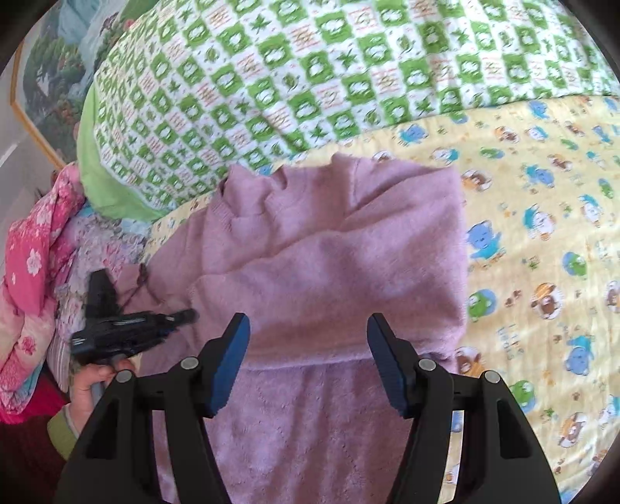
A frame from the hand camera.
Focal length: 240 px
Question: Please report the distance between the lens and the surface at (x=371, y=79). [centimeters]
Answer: 23.8

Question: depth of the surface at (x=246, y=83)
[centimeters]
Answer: 26.1

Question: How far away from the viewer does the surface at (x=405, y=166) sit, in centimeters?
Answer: 21.7

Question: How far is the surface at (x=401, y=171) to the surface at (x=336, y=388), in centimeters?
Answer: 21.5

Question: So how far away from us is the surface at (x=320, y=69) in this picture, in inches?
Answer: 9.4

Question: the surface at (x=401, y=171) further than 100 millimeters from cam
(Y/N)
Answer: Y.

